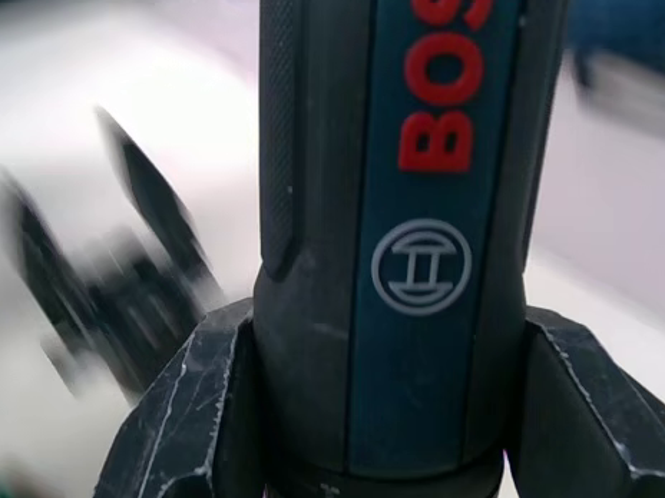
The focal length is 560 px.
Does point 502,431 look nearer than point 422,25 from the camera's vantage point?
No

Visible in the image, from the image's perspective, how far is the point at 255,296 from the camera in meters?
0.074

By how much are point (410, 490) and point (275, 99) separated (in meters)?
0.053

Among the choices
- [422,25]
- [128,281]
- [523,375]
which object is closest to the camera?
[422,25]

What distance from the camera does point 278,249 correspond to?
0.067 meters

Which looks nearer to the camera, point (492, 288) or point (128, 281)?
point (492, 288)

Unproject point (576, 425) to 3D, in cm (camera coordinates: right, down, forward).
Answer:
(2.8, 2.0, 6.3)

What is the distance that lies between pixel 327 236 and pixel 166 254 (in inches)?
8.11

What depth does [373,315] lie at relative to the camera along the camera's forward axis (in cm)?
6.5

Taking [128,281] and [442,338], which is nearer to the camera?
[442,338]

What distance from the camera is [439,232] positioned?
0.203ft

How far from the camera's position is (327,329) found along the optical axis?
6.6 cm

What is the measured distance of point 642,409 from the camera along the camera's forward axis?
0.202 feet

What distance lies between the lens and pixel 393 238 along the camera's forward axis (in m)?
0.062

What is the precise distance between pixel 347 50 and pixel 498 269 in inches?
1.19

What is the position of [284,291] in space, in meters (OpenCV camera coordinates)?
(-0.006, 0.005, 0.068)

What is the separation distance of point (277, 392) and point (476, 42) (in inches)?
1.91

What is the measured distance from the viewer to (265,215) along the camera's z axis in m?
0.068

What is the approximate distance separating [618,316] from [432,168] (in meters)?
0.277

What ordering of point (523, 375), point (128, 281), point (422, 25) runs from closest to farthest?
point (422, 25), point (523, 375), point (128, 281)

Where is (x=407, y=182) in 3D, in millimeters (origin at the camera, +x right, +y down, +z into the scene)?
(8, -7, 60)

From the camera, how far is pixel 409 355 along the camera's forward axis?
67mm
